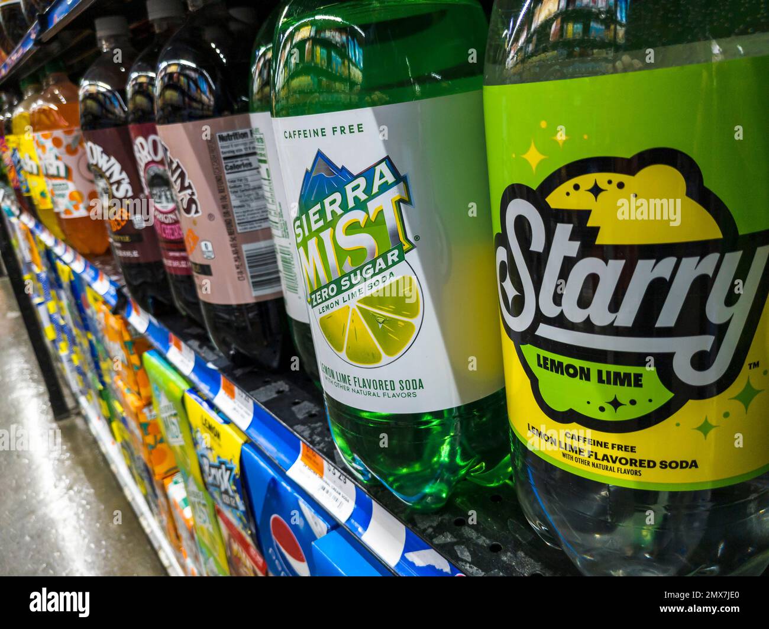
(1) length the dark soda bottle at column 120, row 167 please
In inches, please. A rough figure will do.
Solution: 11
(2) Estimate how far the cardboard soda box at column 185, row 459 lies from the dark soda bottle at column 120, row 167 in the physical scene. In inches, please. A rough figure will do.
Solution: 11
(3) The price tag at column 323, row 483 from the green soda bottle at column 277, row 196, distance? In inches, please. A rough figure will do.
Solution: 7
(4) which is deeper the cardboard soda box at column 185, row 459 or the price tag at column 323, row 483
Solution: cardboard soda box
